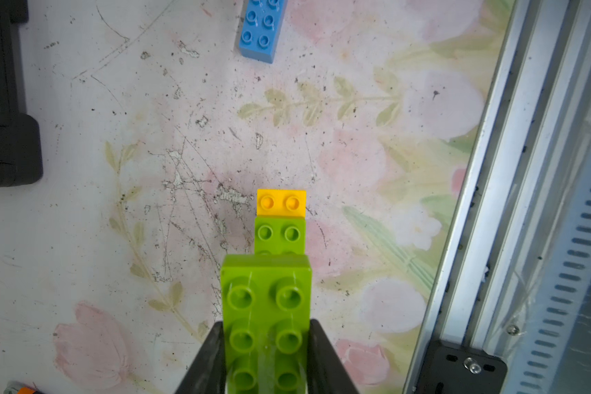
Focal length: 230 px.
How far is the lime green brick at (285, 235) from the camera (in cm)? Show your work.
True size ≈ 2.9 cm
Edges: (254, 234), (304, 236)
Apparent size = √((304 − 254)² + (236 − 234)²) = 50 px
Depth = focal length × true size ÷ apparent size = 230 × 2.9 ÷ 50 = 13.3 cm
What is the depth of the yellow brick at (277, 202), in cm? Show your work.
True size ≈ 3.1 cm
Edges: (256, 201), (305, 204)
Apparent size = √((305 − 256)² + (204 − 201)²) = 49 px
Depth = focal length × true size ÷ apparent size = 230 × 3.1 ÷ 49 = 14.6 cm
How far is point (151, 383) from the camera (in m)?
0.292
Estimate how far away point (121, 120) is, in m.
0.256
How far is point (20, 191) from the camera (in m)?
0.280
